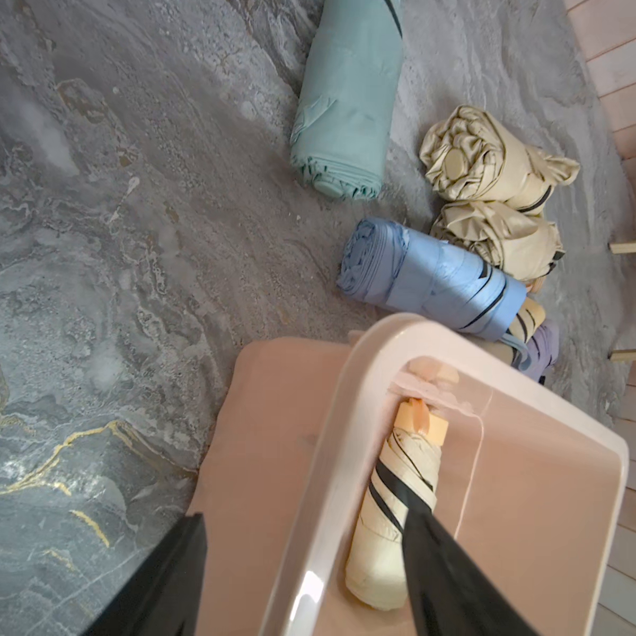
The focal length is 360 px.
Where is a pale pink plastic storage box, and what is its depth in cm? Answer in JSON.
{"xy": [534, 467], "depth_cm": 29.7}
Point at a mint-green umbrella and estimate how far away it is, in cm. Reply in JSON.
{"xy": [354, 60], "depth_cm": 22.2}
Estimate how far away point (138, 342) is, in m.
0.206
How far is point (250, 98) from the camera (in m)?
0.227
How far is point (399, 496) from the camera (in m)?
0.292
